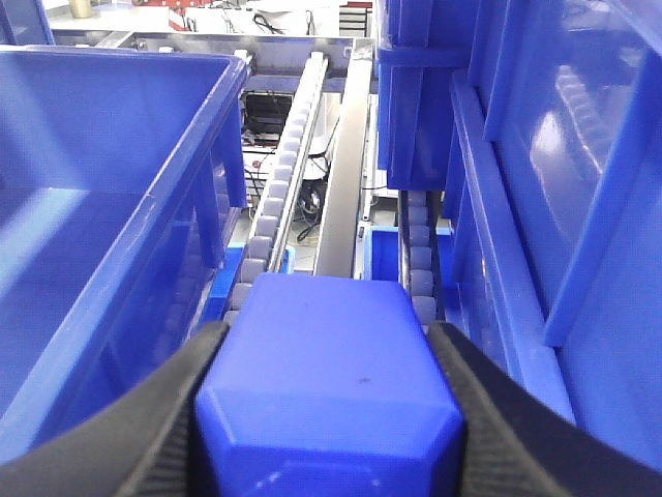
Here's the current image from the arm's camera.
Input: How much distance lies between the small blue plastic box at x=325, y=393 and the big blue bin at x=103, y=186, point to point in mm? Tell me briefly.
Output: It's about 601 millimeters.
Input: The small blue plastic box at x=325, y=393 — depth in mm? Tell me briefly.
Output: Somewhere near 81 millimeters.
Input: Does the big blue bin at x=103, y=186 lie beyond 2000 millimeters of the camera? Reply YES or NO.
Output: NO
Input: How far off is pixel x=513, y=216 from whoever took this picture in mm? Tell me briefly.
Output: About 331 millimeters.
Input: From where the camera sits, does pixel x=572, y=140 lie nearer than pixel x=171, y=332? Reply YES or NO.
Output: YES
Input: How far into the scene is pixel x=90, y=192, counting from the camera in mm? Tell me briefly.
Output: Roughly 616 millimeters from the viewpoint.
